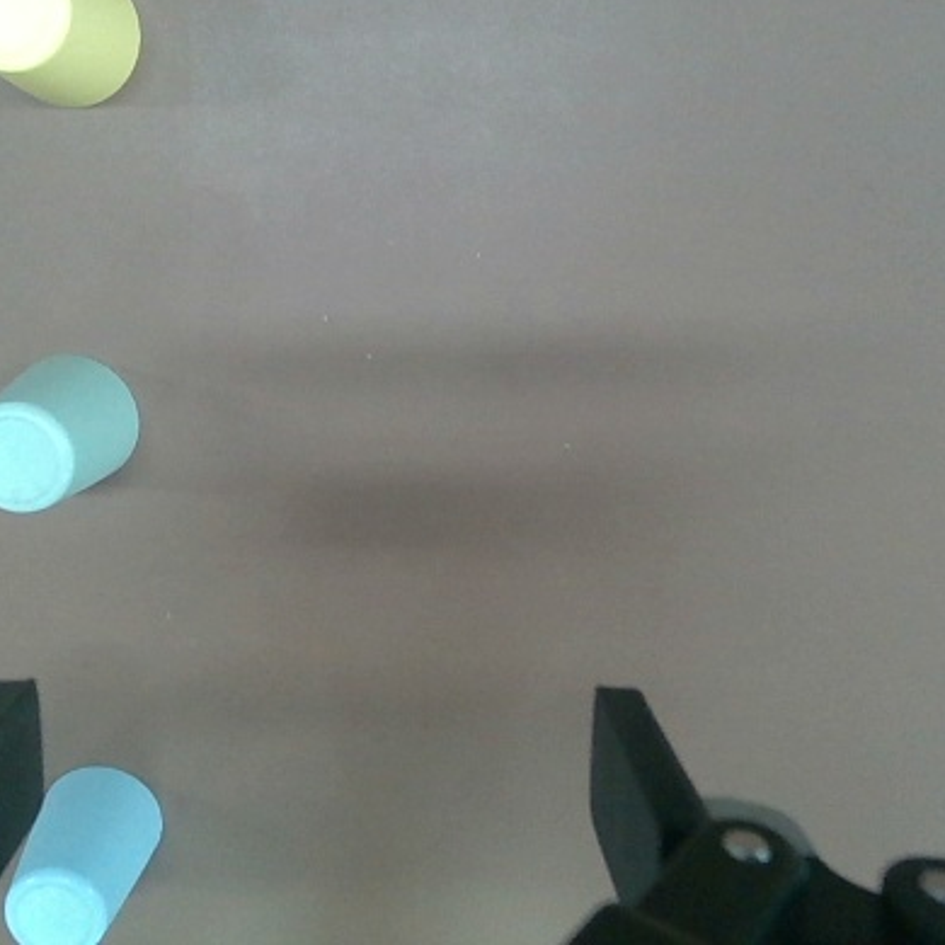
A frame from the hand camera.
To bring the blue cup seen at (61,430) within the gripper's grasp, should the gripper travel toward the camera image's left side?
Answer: Yes
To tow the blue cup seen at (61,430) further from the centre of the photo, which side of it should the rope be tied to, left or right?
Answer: Left
